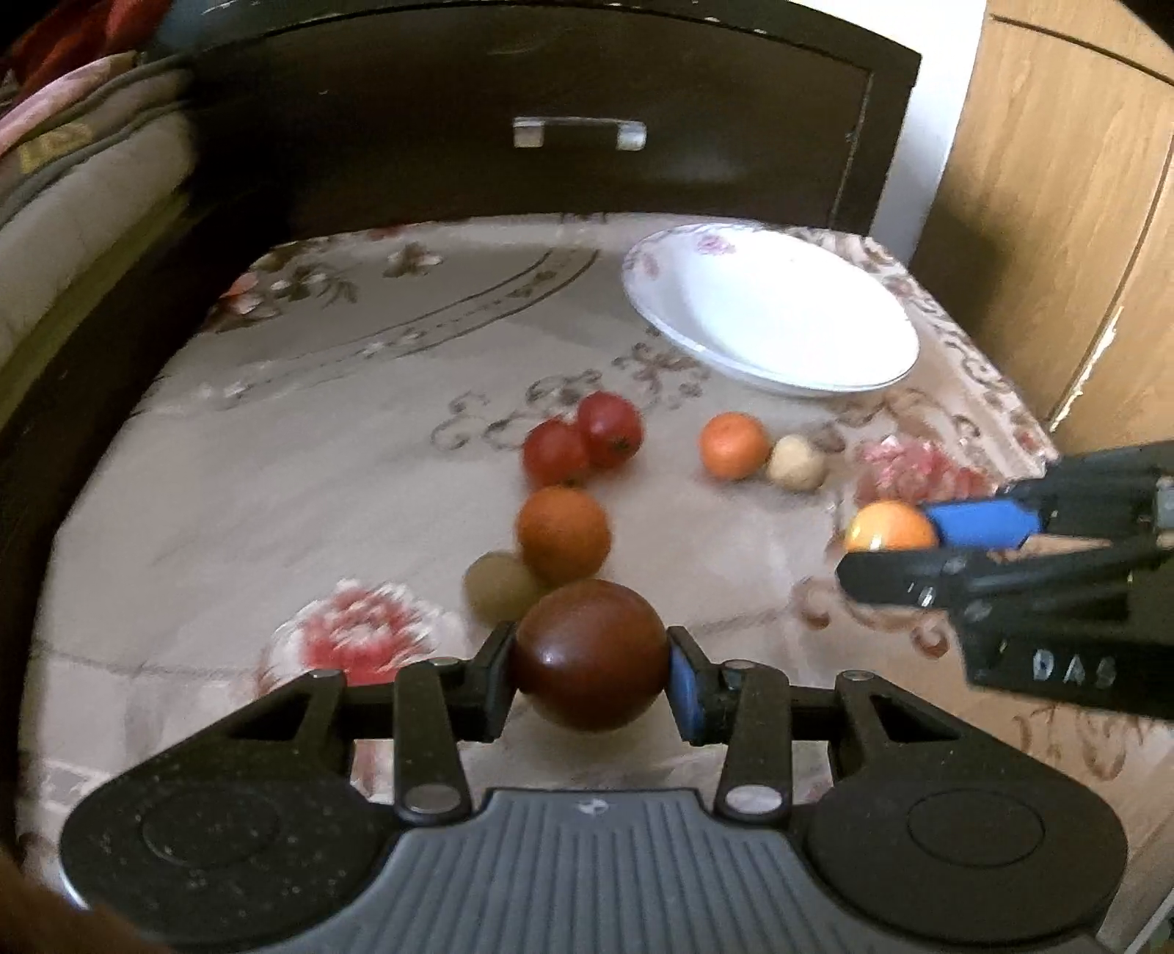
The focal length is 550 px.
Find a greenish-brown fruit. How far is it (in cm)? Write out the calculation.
Position in the image: (498, 585)
Edge pixels: (469, 614), (525, 566)
Size in pixels = √((525 − 469)² + (614 − 566)²) = 74 px
Physical size ≈ 2.4 cm
Distance from the camera = focal length × physical size ÷ size in pixels = 550 × 2.4 ÷ 74 = 17.8 cm
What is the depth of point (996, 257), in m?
0.59
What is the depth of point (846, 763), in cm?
7.6
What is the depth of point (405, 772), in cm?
6.3
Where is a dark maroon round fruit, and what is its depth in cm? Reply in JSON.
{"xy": [590, 654], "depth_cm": 11.6}
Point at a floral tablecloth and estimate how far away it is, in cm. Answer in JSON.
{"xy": [294, 470], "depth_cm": 20.7}
